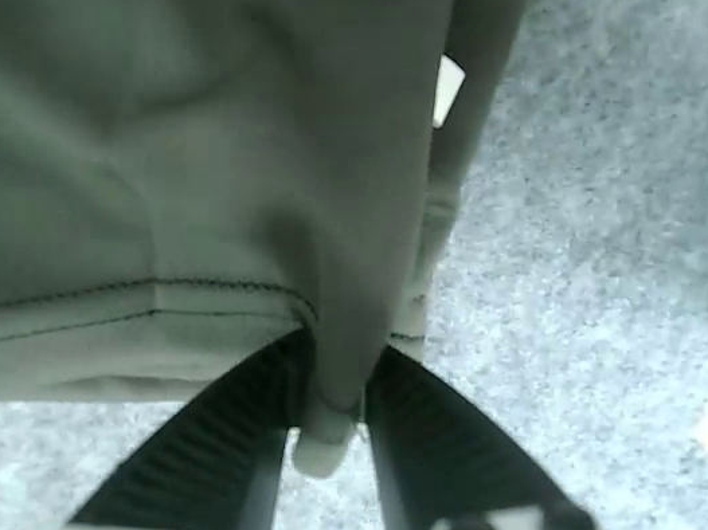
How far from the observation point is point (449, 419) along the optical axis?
104 millimetres

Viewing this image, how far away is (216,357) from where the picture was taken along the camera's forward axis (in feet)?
0.461

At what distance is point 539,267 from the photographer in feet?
0.592

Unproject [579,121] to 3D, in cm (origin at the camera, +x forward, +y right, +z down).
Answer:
(15.7, 5.8, -3.7)

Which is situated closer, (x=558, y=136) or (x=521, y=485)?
(x=521, y=485)

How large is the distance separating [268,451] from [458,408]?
0.033 metres

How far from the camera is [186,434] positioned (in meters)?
0.099

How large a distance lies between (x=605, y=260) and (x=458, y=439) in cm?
11.2

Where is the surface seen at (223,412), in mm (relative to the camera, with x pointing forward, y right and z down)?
(104, -22, 25)

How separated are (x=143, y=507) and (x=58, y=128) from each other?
77 millimetres

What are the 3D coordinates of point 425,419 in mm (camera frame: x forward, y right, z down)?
(106, 12, 26)

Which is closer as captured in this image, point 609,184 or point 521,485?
point 521,485

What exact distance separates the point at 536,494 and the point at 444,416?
22mm

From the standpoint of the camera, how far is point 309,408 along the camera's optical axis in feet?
0.428

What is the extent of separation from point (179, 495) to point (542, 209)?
4.77 inches

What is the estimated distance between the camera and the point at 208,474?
9.2 cm

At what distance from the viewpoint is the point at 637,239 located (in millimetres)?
189

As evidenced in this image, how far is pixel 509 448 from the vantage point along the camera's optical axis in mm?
97

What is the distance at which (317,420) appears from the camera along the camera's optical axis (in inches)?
5.15
